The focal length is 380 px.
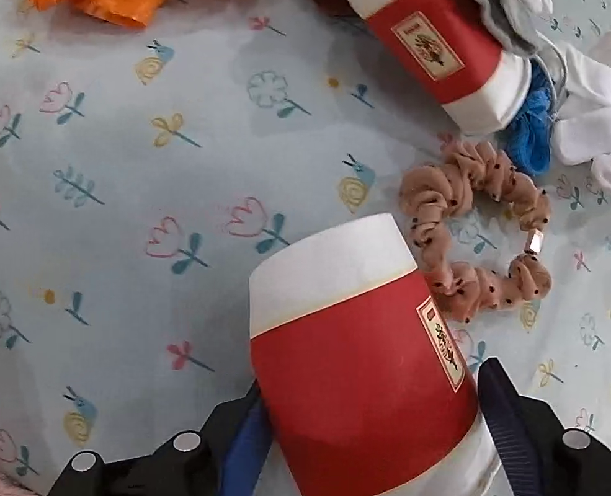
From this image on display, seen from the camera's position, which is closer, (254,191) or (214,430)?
(214,430)

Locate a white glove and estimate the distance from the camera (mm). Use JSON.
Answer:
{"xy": [608, 129], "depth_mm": 144}

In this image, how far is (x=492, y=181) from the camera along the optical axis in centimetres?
14.3

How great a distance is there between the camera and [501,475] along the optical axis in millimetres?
136

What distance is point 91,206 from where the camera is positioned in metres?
0.123

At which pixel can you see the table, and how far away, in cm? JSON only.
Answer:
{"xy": [87, 123], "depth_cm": 12.6}

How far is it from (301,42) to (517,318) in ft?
0.511

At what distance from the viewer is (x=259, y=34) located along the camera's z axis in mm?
146

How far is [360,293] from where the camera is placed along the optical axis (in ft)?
0.310

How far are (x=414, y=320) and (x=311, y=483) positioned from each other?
55mm

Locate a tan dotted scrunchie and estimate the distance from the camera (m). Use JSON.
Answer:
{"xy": [477, 229], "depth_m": 0.153}

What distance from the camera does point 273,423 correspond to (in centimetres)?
10.2

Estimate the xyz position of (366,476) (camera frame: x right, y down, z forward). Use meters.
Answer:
(0.014, 0.059, 0.086)

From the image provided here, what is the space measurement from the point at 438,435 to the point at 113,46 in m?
0.185

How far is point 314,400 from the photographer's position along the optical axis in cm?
9.2

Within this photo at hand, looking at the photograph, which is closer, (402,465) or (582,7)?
(402,465)

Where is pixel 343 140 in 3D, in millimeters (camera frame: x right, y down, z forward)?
(14, -42, 146)

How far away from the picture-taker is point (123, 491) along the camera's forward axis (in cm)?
6.5

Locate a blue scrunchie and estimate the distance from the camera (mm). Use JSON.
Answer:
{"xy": [530, 136], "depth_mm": 154}

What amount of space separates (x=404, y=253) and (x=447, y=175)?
0.053m

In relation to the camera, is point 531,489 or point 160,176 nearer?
point 531,489
